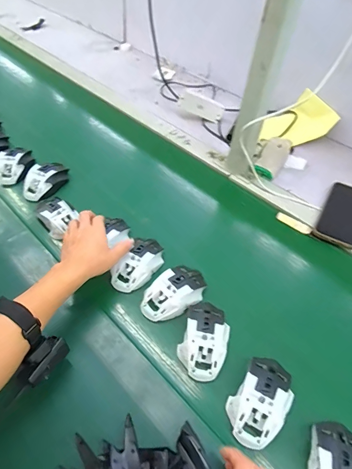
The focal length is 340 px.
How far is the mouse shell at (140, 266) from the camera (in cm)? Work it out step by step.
Endpoints: (157, 242), (116, 290)
Actual span ≈ 10.8 cm
Apparent span = √((157 − 116)² + (290 − 242)²) = 63 px
Depth = focal length × actual span ÷ apparent span = 340 × 10.8 ÷ 63 = 58.3 cm
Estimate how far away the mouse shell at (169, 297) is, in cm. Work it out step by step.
Endpoints: (142, 314), (201, 274)
Actual span ≈ 11.3 cm
Apparent span = √((201 − 142)² + (314 − 274)²) = 71 px
Depth = focal length × actual span ÷ apparent span = 340 × 11.3 ÷ 71 = 54.1 cm
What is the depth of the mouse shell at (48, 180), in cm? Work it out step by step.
Endpoints: (23, 180), (68, 180)
Actual span ≈ 9.5 cm
Apparent span = 68 − 23 = 45 px
Depth = focal length × actual span ÷ apparent span = 340 × 9.5 ÷ 45 = 71.8 cm
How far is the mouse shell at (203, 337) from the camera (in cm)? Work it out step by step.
Endpoints: (215, 306), (193, 380)
Actual span ≈ 11.2 cm
Apparent span = √((215 − 193)² + (380 − 306)²) = 77 px
Depth = focal length × actual span ÷ apparent span = 340 × 11.2 ÷ 77 = 49.5 cm
